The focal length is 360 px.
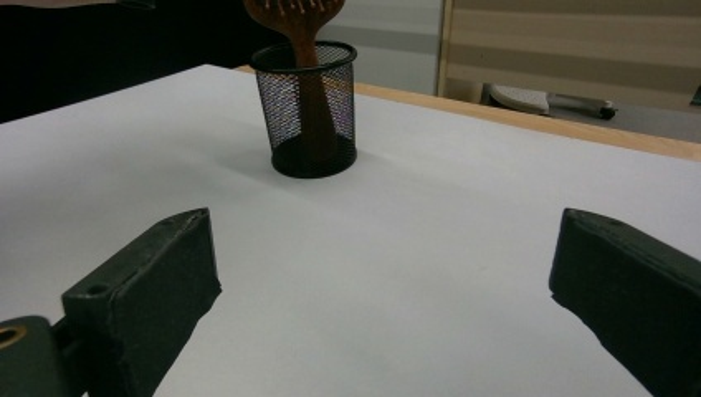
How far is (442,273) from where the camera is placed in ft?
0.729

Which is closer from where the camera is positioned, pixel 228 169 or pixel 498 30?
pixel 228 169

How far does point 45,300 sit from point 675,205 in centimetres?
43.5

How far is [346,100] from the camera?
0.990ft

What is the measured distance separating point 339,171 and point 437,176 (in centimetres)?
8.6

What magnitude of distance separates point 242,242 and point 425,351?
144 millimetres

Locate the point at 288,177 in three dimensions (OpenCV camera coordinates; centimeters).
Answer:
(-5.5, -1.8, 32.5)

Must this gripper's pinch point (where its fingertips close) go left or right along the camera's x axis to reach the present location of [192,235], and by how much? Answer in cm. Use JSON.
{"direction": "left", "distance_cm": 4.3}

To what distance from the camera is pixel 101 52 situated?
100.1 centimetres

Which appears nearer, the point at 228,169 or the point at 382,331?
the point at 382,331

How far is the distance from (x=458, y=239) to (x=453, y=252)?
1.5 centimetres

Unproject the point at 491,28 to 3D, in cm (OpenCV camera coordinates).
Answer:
(51.5, -61.4, 129.7)

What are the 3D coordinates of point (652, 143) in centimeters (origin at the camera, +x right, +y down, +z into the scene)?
(31.6, -5.8, 37.3)

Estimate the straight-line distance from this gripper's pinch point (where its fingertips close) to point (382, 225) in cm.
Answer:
15.3

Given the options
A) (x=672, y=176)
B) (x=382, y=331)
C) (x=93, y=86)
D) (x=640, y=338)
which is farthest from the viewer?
(x=93, y=86)

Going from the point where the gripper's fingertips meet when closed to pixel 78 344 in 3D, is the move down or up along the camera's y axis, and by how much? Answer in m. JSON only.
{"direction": "down", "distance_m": 0.016}

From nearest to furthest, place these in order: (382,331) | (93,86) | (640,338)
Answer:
(640,338) → (382,331) → (93,86)

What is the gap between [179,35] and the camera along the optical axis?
3.917 feet

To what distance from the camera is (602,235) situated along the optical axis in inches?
3.08

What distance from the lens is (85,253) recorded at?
9.92 inches

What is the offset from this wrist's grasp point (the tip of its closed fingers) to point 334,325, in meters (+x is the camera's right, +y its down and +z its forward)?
(-0.017, 0.063, 0.083)

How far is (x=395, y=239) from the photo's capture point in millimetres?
251

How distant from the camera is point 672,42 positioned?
1.036 metres

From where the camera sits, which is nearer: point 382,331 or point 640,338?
point 640,338

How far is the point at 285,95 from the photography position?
0.281 meters

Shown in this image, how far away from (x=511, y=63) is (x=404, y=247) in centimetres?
133.0

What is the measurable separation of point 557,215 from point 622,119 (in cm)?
193.8
